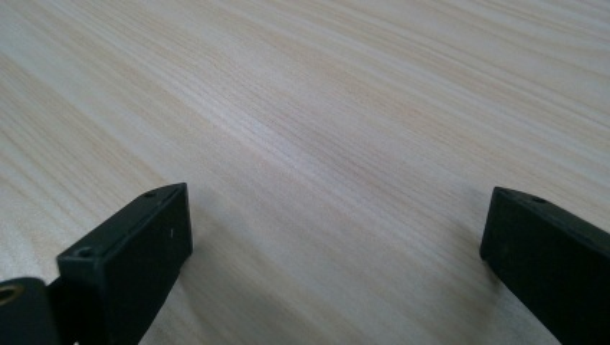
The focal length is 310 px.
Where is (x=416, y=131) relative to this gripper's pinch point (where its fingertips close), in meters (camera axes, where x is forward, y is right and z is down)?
(0.006, 0.033, -0.022)

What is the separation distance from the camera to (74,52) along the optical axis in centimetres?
13.6

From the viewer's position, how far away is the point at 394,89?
12.7 centimetres

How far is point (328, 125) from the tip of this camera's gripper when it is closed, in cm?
2.5

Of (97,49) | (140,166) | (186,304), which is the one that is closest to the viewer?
(186,304)

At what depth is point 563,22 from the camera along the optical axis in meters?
0.147

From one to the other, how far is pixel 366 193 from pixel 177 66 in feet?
0.309

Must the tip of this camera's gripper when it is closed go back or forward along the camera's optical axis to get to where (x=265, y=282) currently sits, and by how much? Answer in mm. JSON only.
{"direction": "back", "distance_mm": 19}

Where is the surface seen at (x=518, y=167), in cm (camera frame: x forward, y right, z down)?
(11.1, 7.7, -0.2)

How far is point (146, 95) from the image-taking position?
4.91 inches

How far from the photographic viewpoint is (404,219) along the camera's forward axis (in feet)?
0.336

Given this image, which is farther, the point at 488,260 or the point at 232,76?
the point at 232,76

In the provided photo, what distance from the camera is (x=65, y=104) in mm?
123

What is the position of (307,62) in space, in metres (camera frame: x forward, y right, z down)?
(0.133, 0.001, -0.047)

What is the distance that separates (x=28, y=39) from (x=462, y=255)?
0.198 metres

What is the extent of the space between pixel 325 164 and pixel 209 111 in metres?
0.050

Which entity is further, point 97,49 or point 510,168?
point 97,49

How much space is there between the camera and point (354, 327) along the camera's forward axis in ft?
0.288

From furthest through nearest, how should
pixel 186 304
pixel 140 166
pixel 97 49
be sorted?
pixel 97 49 → pixel 140 166 → pixel 186 304

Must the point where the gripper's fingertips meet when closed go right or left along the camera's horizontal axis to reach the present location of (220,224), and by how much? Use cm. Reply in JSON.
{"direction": "left", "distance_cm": 3.6}

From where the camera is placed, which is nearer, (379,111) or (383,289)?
(383,289)

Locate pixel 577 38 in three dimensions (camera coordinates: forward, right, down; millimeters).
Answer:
(142, 124, -61)

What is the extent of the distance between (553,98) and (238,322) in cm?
14.5

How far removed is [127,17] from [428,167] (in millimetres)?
150

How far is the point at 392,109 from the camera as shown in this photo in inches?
4.82

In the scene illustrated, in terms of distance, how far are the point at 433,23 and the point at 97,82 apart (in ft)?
0.493

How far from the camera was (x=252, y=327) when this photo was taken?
88 millimetres
